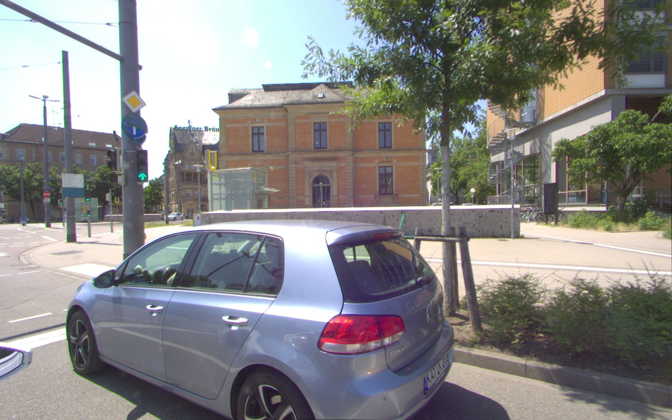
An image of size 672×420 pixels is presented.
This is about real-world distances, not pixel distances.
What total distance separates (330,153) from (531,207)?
18.0 metres

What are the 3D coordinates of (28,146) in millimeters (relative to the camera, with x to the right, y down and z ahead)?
(-62191, -13509, 69407)

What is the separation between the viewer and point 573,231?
1757cm

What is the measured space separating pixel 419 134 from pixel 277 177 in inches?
1175

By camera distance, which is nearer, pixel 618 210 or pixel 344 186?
pixel 618 210

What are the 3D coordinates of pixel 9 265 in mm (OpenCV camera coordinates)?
(-10814, 1550, 11379)

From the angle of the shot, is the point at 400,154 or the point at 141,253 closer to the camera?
the point at 141,253

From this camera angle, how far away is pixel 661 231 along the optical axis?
1348 cm

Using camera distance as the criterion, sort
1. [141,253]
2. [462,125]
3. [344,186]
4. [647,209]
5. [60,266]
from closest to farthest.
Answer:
[141,253], [462,125], [60,266], [647,209], [344,186]

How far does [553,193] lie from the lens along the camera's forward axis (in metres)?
21.4

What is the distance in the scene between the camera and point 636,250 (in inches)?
432

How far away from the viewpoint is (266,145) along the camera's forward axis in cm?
3351

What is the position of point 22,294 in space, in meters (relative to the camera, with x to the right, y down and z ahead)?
(-6.37, 1.53, 6.97)

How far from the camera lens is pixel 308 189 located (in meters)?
32.5

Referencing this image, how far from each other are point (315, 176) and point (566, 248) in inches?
946

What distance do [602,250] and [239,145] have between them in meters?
30.1

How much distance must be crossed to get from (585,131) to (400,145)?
14.5 metres

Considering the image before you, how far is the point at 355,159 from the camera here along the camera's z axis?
3301 cm

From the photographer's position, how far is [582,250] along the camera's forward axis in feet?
34.5

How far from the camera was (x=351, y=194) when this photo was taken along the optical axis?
106ft

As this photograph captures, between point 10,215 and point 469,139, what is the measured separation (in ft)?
299

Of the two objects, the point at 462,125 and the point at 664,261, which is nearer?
the point at 462,125

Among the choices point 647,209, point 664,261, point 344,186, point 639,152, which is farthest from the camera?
point 344,186
